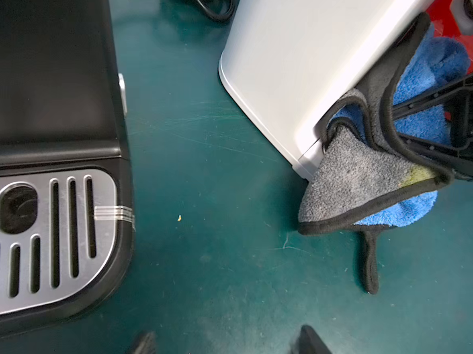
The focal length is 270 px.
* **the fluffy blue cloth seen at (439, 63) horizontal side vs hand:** right
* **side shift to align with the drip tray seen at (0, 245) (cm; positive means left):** +11.8
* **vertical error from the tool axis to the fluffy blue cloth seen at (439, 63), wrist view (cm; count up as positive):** +6.3
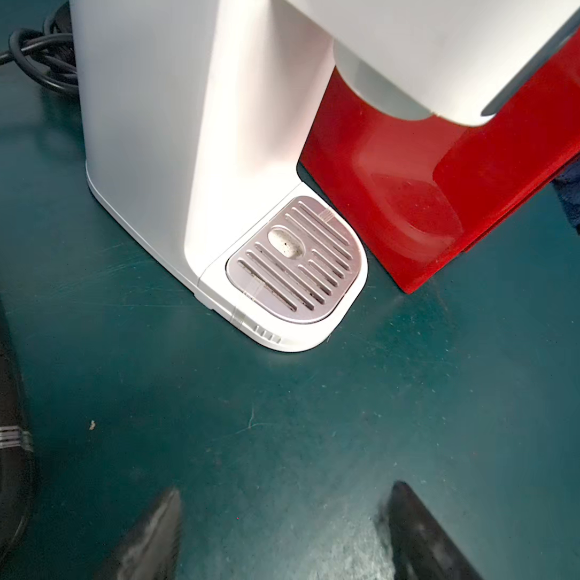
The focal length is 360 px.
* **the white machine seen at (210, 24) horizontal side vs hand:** left
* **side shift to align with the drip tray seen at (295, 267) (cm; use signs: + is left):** -0.7
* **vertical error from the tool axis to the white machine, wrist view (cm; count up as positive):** +10.2
